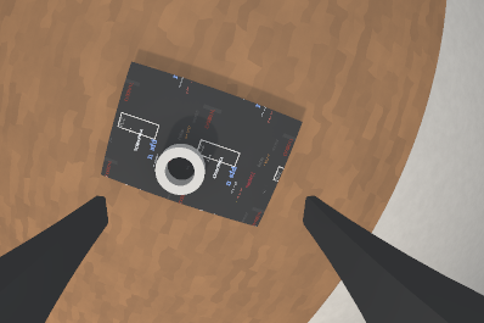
sideways alignment to the roll of tape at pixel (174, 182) (inches): left: 1.4
TCP to the roll of tape along tool axis (inches): 5.8
